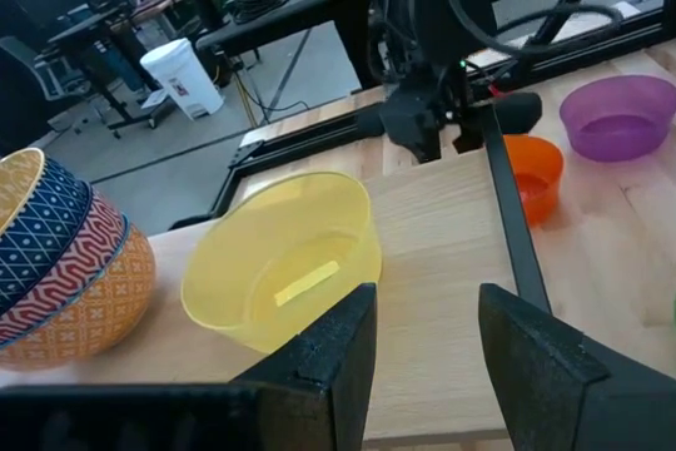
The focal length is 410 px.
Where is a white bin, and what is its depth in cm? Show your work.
Pixel: (172, 64)
Edge pixels: (165, 91), (203, 69)
Apparent size = √((203 − 165)² + (91 − 69)²) = 44 px
True size ≈ 40.4 cm
Depth = focal length × true size / apparent size = 410 × 40.4 / 44 = 376.5 cm
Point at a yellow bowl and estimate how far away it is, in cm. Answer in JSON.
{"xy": [289, 252], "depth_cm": 28.3}
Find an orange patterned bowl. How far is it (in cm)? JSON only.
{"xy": [92, 325], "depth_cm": 24.8}
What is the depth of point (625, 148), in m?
0.440
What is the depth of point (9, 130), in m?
4.366
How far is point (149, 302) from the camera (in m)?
0.307
